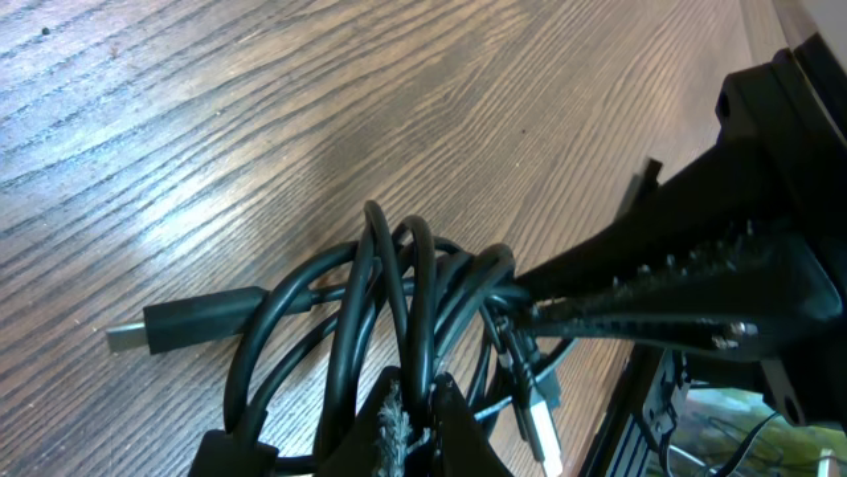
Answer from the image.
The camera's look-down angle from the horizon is 50 degrees.
